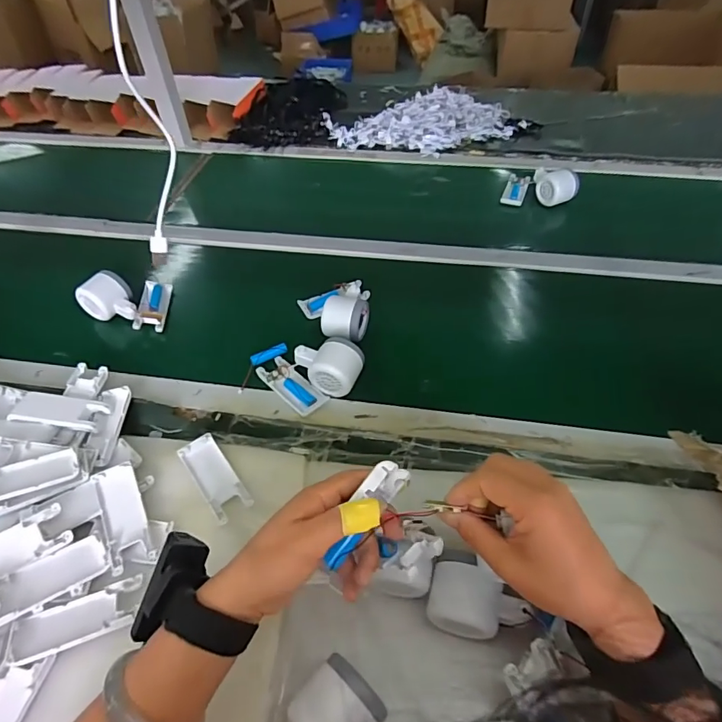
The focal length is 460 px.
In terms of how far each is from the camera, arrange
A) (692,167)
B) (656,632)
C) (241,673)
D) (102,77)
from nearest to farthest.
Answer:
(656,632) → (241,673) → (692,167) → (102,77)

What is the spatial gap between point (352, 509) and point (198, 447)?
0.263 m

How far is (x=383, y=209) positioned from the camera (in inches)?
37.93

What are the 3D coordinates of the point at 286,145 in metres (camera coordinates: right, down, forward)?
(-0.170, -0.494, 1.049)

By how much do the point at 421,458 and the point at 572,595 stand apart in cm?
24.4

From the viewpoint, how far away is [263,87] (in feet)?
3.775

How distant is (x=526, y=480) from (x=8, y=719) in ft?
1.451

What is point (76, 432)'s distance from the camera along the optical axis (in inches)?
20.62

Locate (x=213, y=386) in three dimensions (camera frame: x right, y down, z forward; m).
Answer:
(-0.190, 0.033, 0.587)

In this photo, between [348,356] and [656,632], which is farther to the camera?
[348,356]

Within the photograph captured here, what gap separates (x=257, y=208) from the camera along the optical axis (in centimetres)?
104.3

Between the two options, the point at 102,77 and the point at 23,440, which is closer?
the point at 23,440

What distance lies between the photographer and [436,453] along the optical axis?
516 millimetres

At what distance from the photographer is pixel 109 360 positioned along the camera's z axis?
0.701m

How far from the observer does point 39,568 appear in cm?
41.0

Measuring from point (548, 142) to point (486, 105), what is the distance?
186 mm

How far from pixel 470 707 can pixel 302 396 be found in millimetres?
344

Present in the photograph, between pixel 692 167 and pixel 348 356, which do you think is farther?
pixel 692 167

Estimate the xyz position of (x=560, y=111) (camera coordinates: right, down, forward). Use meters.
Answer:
(0.519, -0.649, 1.190)

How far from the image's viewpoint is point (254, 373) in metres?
0.590

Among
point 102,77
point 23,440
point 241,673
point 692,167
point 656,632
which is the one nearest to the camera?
point 656,632

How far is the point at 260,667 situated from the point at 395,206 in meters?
0.827

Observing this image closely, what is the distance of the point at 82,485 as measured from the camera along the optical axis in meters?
0.465
